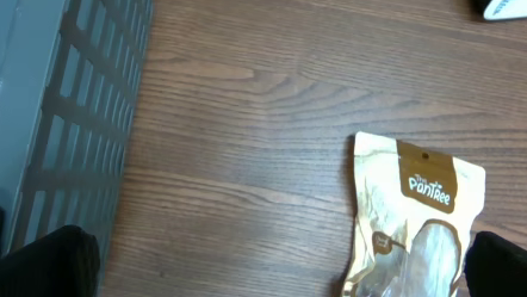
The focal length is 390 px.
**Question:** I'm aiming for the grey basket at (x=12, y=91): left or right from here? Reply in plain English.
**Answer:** Left.

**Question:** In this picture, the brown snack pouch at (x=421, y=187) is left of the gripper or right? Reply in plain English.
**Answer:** Right, as far as I can tell.

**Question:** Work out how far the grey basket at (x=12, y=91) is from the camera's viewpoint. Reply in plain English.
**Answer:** About 14.9 centimeters.

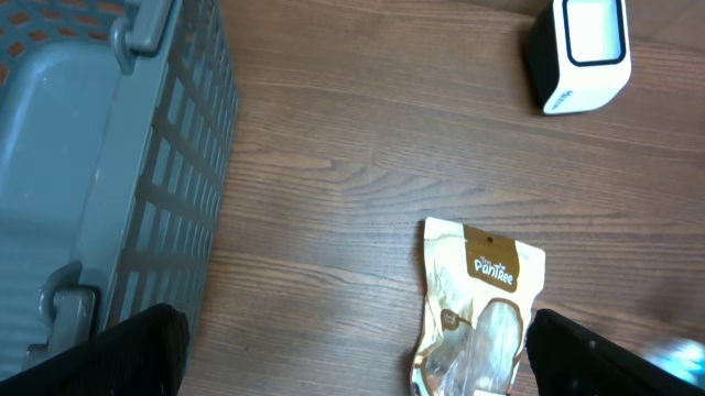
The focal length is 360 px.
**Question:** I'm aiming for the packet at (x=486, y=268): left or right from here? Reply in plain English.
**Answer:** Right.

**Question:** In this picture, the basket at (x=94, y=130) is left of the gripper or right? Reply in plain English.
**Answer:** Left, as far as I can tell.

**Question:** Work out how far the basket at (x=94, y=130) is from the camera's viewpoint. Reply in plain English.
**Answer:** About 38.4 centimeters.

